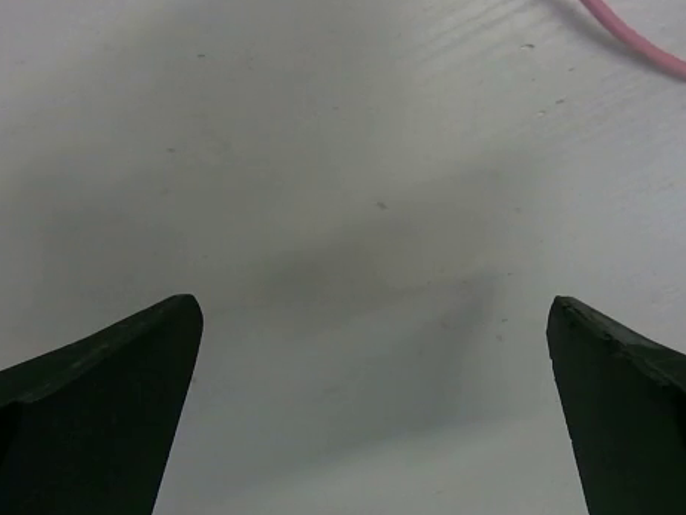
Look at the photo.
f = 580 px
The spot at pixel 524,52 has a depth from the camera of 6.1 in.
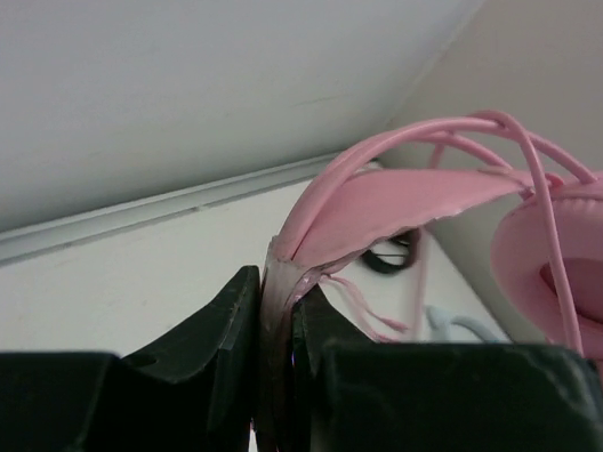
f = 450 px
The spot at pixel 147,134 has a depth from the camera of 24.9 in.
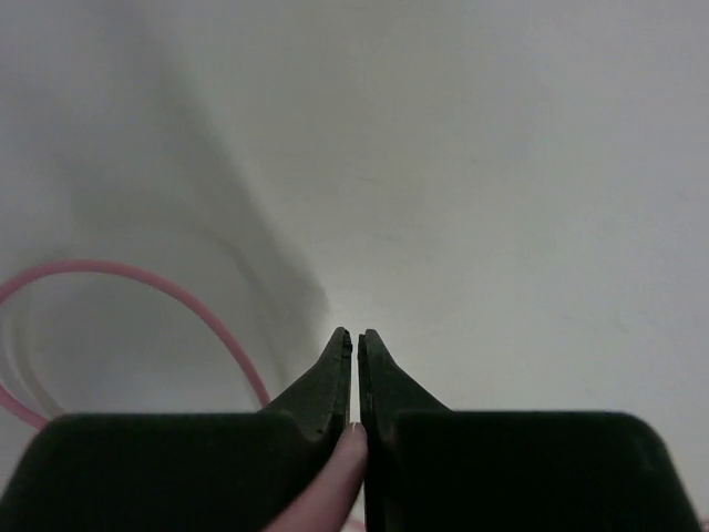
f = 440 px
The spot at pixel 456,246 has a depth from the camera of 8.2 in.
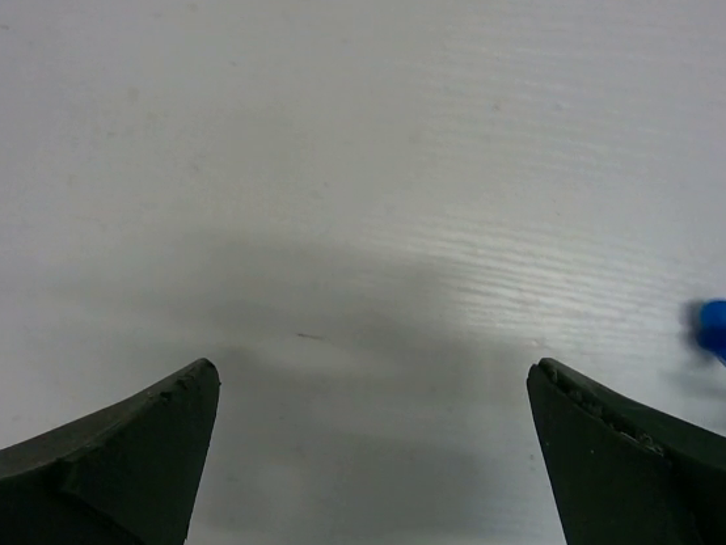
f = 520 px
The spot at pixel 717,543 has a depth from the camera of 2.5 in.
